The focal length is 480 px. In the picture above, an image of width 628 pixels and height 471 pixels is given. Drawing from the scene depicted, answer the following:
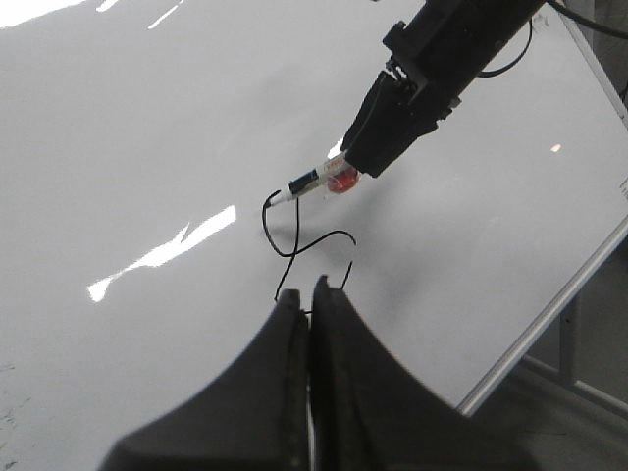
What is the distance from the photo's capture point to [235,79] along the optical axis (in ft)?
1.510

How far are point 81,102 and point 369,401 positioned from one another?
40.0cm

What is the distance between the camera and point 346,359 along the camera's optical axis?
8.5cm

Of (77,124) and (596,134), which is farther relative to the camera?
(596,134)

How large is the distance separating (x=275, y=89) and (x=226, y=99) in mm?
53

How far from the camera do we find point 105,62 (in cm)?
41.0

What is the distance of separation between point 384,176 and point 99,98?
0.918 ft

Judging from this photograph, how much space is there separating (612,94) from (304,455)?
0.811m

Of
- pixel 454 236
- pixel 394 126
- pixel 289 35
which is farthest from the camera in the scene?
pixel 454 236

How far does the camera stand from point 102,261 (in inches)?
15.00

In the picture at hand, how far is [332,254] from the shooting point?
466mm

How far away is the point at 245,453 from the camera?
5.3 cm

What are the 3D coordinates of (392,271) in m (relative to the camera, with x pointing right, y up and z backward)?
(0.078, -0.058, -0.488)

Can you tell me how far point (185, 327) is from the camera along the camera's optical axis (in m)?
0.397

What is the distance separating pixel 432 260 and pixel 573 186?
0.253 meters

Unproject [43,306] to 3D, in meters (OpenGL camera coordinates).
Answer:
(-0.200, -0.069, -0.358)

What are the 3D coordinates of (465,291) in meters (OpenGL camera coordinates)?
(0.162, -0.084, -0.520)

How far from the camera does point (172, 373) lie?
0.384 metres

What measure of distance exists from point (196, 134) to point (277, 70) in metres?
0.111

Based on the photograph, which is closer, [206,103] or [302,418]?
[302,418]

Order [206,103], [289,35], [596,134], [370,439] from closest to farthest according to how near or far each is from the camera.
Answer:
[370,439], [206,103], [289,35], [596,134]

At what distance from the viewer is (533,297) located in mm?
558

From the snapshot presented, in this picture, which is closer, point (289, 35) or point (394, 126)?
point (394, 126)
